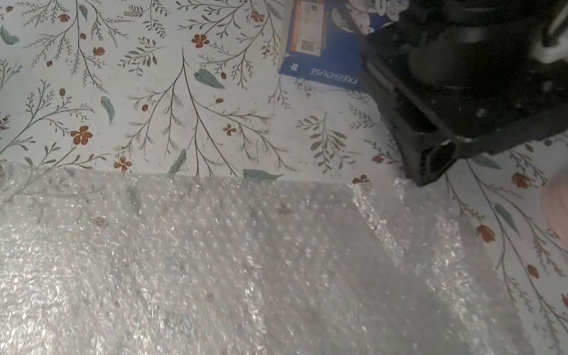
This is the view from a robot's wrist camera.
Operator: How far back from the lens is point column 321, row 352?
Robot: ~0.28 meters
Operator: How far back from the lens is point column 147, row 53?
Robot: ~0.37 meters
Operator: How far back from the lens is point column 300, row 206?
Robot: ~0.33 meters
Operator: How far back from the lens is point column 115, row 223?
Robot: ~0.27 meters
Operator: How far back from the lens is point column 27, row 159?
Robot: ~0.27 meters
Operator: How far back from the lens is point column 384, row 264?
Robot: ~0.33 meters
